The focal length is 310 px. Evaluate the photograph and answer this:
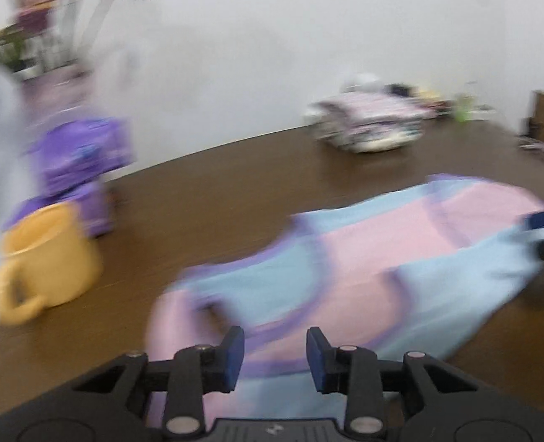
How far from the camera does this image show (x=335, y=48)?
0.70 m

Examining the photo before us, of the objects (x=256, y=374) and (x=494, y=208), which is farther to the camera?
(x=494, y=208)

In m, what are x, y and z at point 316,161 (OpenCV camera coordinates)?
(0.076, -0.104, 0.533)

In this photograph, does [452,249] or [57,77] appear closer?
[452,249]

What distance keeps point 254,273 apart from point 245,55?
20.70 inches

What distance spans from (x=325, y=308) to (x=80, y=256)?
25.6 cm

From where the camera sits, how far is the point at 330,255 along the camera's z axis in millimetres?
304

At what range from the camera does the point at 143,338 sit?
9.14 inches

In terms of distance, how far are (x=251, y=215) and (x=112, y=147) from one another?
8.25 inches

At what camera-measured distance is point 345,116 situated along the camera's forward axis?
1.732 feet

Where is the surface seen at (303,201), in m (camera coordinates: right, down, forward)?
(0.041, -0.025, 0.409)

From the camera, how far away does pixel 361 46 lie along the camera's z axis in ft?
2.39

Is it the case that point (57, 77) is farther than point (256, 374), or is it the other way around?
point (57, 77)

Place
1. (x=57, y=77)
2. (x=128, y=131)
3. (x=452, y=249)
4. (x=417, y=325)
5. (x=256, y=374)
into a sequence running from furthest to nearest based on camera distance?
(x=128, y=131)
(x=57, y=77)
(x=452, y=249)
(x=417, y=325)
(x=256, y=374)

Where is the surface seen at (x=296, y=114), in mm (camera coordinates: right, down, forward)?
(60, -263, 733)

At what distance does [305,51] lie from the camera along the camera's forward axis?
2.199 feet

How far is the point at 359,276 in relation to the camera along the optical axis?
0.895ft

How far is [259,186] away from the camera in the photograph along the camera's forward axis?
18.01 inches

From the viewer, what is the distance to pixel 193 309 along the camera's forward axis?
242 mm

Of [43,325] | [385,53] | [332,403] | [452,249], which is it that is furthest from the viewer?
[385,53]

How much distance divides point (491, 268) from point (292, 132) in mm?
536

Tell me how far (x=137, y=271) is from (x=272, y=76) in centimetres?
54.0

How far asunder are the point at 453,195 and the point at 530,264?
162mm
